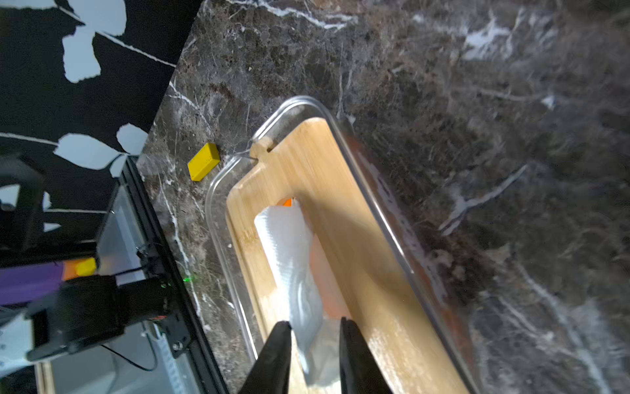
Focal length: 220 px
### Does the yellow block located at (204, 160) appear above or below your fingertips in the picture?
Above.

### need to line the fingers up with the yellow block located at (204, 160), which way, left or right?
Left.

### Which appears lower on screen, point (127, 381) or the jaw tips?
Point (127, 381).

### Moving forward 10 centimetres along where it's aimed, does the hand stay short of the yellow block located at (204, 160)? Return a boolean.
True

